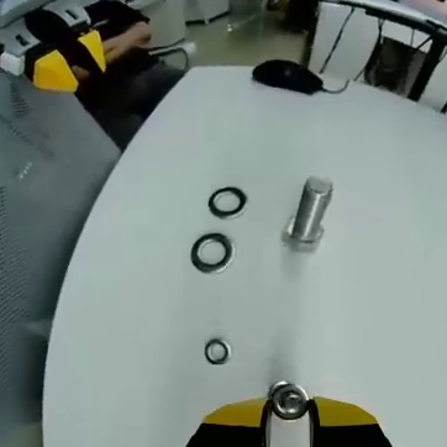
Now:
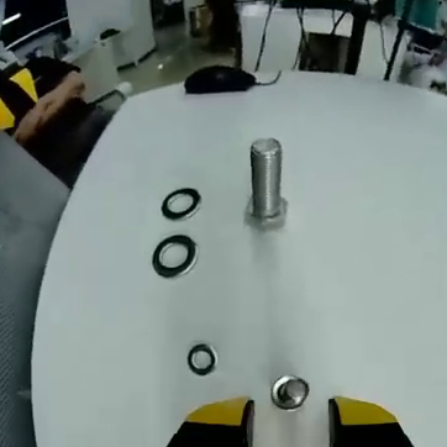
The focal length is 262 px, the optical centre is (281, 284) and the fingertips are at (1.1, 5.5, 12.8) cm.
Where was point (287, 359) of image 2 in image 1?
[291, 365]
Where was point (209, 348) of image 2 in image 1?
[224, 343]
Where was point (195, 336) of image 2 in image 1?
[215, 330]
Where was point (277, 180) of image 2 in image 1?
[320, 215]
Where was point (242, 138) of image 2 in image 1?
[297, 149]
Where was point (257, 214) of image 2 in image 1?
[295, 235]
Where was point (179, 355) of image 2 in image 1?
[197, 344]
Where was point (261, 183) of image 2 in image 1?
[305, 212]
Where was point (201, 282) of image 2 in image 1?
[232, 282]
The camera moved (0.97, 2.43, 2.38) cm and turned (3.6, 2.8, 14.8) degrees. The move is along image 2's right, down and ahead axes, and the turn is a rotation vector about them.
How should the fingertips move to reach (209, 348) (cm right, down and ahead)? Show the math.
In image 1: (224, 343)
Lens distortion: small
With the camera's turn undone = (224, 343) rotated by (-3.6, -2.8, -14.8) degrees = (229, 376)
Shift in y = 376 − 348 = 28 px
Pixels from centre = 376 − 284 = 92 px
Depth = (focal length × move down − pixels from centre × move ahead) ÷ shift = (262 × 2.43 − 92 × 2.38) ÷ 28 = (636.66 − 218.96) ÷ 28 = 417.7 ÷ 28 = 14.9 cm
Right of the camera ≈ -4.3 cm
Down from the camera ≈ 3.9 cm
Offset = (right, down, depth) − fingertips = (-4.3, 3.9, 14.9) − (1.1, 5.5, 12.8) = (-5.4, -1.6, 2.1) cm
Would the fingertips close on that exact spot? no
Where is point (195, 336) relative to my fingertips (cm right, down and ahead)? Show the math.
In image 1: (215, 330)
Lens distortion: small
With the camera's turn undone = (215, 330) rotated by (-3.6, -2.8, -14.8) degrees = (217, 365)
Shift in y = 365 − 336 = 29 px
Pixels from centre = 365 − 284 = 81 px
Depth = (focal length × move down − pixels from centre × move ahead) ÷ shift = (262 × 2.43 − 81 × 2.38) ÷ 29 = (636.66 − 192.78) ÷ 29 = 443.88 ÷ 29 = 15.3 cm
Right of the camera ≈ -5.3 cm
Down from the camera ≈ 3.2 cm
Offset = (right, down, depth) − fingertips = (-5.3, 3.2, 15.3) − (1.1, 5.5, 12.8) = (-6.4, -2.3, 2.5) cm
Would the fingertips close on that exact spot? no
